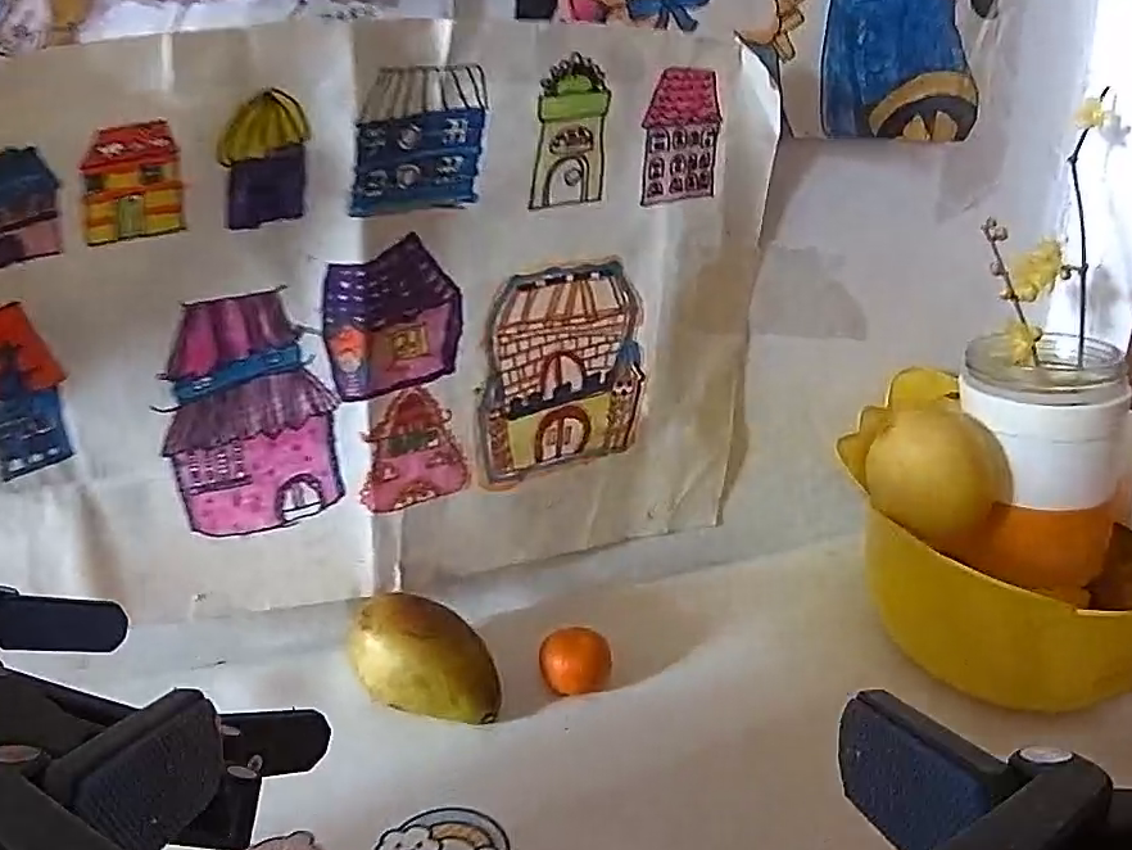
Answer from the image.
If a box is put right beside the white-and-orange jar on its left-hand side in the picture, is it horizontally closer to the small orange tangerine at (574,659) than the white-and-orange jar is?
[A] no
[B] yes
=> [B] yes
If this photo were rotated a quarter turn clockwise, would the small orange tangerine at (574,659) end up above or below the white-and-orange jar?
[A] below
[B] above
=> [B] above
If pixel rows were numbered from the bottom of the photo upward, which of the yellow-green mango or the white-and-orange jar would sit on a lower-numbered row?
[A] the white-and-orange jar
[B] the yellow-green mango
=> [B] the yellow-green mango
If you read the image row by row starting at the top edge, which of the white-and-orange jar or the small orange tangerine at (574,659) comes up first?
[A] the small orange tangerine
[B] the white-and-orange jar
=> [B] the white-and-orange jar
